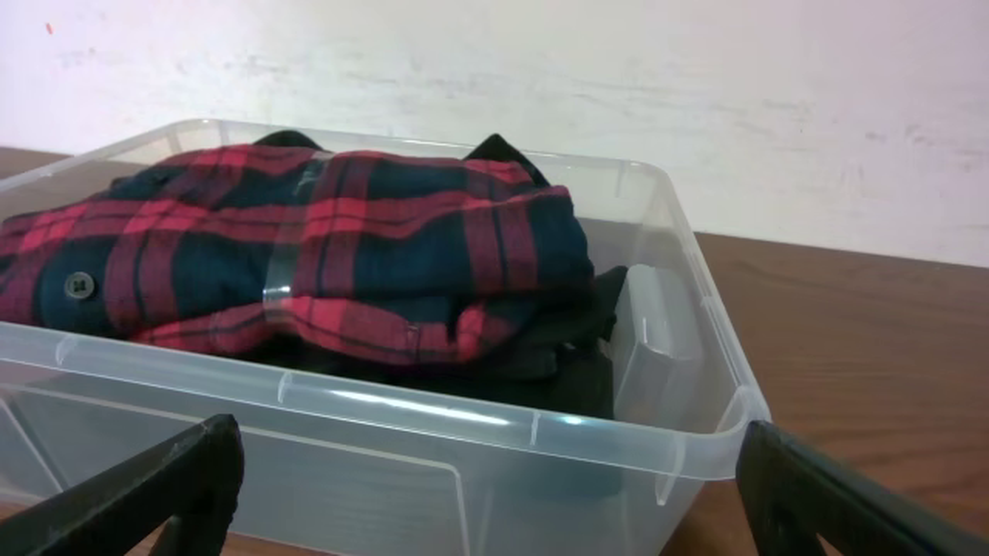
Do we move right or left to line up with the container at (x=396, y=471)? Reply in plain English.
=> The answer is left.
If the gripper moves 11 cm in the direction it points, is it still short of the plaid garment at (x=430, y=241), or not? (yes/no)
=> yes
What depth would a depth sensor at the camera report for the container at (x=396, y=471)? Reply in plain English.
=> Around 18.5 cm.
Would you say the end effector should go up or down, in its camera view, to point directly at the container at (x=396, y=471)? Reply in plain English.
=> Down, as the camera sees it.
